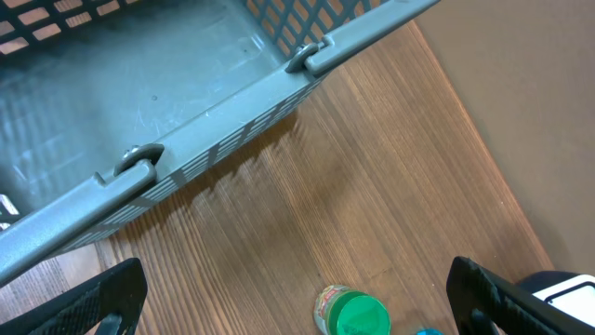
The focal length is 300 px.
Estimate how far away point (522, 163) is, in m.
0.51
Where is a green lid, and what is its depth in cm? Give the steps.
Position in the image: (364, 319)
Endpoints: (338, 314), (388, 314)
Size in the image = 388 - 338 = 50 px
True size ~ 5.8 cm
Depth = focal length * true size / size in the image = 300 * 5.8 / 50 = 34.8 cm
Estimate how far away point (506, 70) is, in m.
0.47
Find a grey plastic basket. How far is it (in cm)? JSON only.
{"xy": [170, 79], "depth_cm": 39.0}
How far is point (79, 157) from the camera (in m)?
0.35
